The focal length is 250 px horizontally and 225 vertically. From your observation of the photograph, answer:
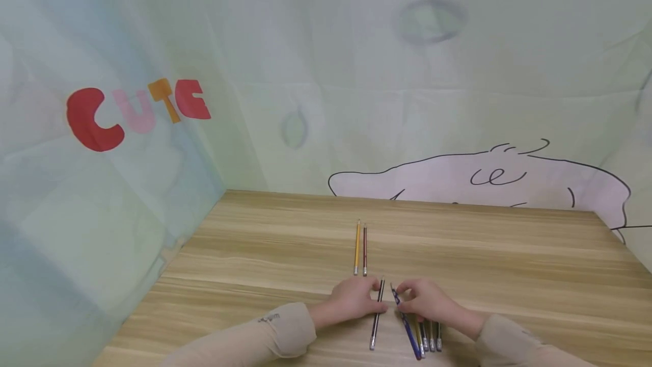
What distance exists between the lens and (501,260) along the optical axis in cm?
52.8

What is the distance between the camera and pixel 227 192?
726 millimetres

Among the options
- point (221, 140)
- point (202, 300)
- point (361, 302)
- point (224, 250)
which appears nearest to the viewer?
point (361, 302)

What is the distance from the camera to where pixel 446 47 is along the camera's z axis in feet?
1.42

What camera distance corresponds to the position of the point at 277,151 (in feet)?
2.05

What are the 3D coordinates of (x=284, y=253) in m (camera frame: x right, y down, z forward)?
(-0.115, 0.171, 0.554)

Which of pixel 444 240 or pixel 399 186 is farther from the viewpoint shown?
pixel 399 186

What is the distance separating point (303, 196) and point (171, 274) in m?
0.36

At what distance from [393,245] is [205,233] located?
1.488ft

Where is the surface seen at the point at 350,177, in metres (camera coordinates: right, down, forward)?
(0.037, -0.018, 0.660)

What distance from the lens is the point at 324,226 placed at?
0.62 m

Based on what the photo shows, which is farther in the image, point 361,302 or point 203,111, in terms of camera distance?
point 203,111

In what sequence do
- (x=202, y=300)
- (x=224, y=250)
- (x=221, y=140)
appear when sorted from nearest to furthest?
(x=202, y=300) → (x=224, y=250) → (x=221, y=140)

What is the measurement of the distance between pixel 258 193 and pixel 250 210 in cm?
7.3

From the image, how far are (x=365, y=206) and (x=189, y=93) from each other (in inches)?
20.06

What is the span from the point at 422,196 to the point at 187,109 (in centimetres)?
62.4

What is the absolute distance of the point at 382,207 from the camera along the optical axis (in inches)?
26.49

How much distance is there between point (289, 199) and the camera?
702 millimetres

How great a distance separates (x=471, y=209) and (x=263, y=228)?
54.0 centimetres

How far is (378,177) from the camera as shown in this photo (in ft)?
2.12

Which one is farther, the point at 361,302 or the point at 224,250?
the point at 224,250

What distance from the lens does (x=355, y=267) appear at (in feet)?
1.73

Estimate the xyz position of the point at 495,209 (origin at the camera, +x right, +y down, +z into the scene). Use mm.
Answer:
(418, 74, 651)
